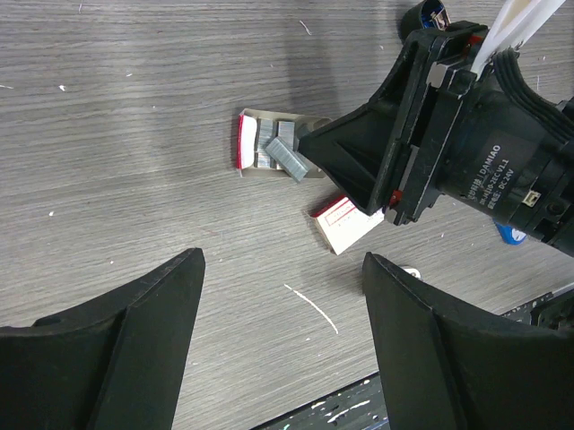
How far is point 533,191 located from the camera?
14.8 cm

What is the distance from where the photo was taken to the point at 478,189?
0.163m

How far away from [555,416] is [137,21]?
0.245 metres

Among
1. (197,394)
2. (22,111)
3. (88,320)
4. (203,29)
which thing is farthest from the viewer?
(197,394)

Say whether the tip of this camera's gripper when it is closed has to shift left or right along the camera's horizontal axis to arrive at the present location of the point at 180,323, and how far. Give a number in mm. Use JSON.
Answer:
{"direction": "left", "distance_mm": 33}

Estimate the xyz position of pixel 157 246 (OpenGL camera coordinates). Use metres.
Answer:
(-0.088, -0.021, -0.237)

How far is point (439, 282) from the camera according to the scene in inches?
14.40

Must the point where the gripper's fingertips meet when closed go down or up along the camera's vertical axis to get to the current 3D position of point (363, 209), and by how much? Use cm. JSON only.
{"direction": "up", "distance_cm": 2.1}

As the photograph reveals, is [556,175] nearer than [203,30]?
Yes

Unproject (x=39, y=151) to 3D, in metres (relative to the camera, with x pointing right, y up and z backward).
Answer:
(-0.141, 0.037, -0.198)

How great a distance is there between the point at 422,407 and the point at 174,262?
8.8cm

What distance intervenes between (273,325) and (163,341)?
7.80 inches

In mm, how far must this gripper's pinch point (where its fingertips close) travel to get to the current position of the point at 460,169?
94

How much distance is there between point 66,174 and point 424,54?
0.664 feet

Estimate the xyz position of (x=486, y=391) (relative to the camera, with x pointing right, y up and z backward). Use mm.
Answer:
(34, -30, -60)

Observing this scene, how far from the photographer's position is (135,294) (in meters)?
0.094

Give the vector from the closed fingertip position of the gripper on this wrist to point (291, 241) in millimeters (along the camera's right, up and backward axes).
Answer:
(5, -3, -130)

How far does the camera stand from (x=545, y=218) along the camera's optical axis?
149mm

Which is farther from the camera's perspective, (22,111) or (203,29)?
(203,29)

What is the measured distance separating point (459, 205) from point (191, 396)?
0.992ft

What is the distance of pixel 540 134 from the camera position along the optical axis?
14.6cm

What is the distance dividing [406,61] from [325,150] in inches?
3.20

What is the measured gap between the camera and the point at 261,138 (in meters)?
0.251

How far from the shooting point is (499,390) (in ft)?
0.189

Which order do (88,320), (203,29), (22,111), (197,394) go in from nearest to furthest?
(88,320), (22,111), (203,29), (197,394)

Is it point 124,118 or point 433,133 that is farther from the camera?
point 124,118

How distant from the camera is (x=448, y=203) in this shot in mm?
346
